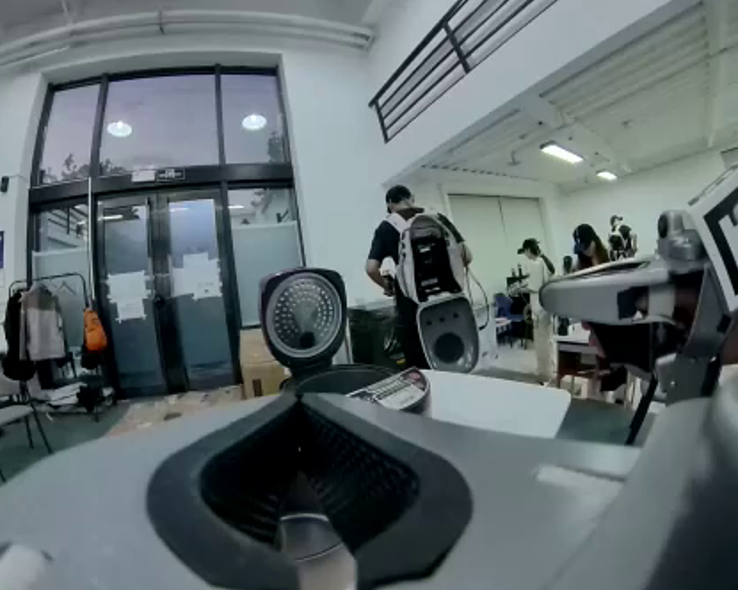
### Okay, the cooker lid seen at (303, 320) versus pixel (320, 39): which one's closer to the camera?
the cooker lid seen at (303, 320)

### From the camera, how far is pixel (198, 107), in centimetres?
247.4 centimetres

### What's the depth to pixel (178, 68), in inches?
88.8 inches

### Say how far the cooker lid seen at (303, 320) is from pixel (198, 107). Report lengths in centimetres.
361.6 centimetres

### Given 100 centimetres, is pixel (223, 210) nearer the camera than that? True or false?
false

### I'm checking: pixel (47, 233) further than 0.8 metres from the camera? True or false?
true

